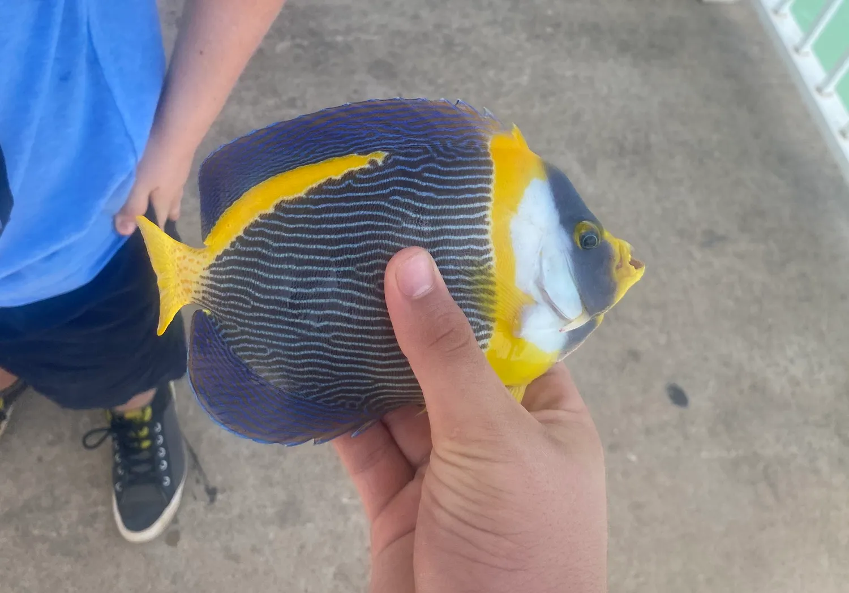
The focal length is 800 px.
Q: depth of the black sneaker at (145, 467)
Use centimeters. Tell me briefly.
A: Relative to the camera, the black sneaker at (145, 467) sits at a depth of 96.5 centimetres.
